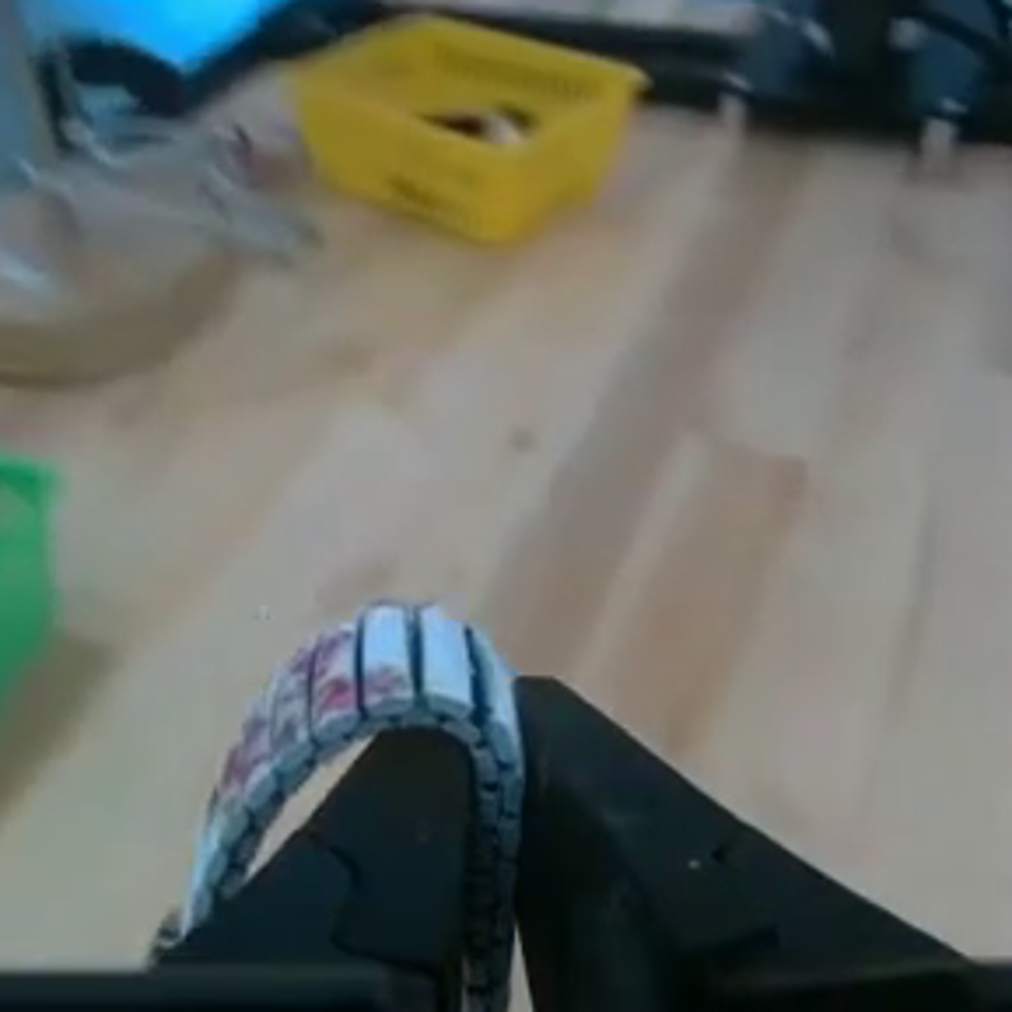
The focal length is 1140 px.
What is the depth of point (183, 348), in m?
0.51
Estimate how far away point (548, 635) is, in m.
0.36
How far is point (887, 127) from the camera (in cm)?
60.9
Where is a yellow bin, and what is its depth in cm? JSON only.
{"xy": [425, 64], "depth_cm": 63.9}
